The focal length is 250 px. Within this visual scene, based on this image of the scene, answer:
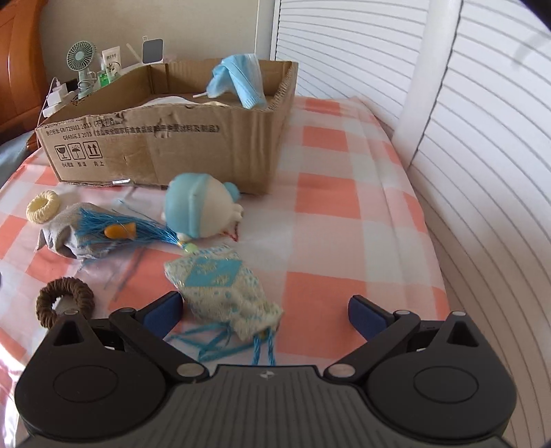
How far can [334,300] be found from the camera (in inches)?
6.11

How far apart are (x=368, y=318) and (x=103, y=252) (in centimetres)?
17.3

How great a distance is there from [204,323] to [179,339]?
1.8cm

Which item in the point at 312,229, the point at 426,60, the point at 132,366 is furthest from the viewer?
the point at 426,60

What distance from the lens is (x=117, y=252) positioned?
0.172 metres

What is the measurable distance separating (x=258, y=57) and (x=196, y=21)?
0.946 feet

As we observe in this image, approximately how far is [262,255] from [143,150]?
0.130 metres

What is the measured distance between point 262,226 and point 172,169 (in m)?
0.090

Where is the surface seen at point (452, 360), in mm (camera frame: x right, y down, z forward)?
(52, 34, 51)

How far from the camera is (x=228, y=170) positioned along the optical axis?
192mm

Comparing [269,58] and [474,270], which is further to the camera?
[269,58]

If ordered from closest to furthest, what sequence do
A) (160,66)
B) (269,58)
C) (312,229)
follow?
(312,229) < (160,66) < (269,58)

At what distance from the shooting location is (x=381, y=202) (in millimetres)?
222

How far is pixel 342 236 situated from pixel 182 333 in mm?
133

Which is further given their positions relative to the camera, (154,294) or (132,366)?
(154,294)

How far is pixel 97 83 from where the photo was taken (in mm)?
606

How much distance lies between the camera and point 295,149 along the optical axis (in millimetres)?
273

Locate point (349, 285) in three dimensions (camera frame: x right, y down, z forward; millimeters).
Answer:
(55, 33, 162)

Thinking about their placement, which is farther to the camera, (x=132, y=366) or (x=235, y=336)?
(x=235, y=336)

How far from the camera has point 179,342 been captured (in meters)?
0.133

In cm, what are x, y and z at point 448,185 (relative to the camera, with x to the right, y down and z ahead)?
(22.5, -6.2, 25.6)

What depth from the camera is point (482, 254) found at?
0.218 m

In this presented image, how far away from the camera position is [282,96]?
0.608ft
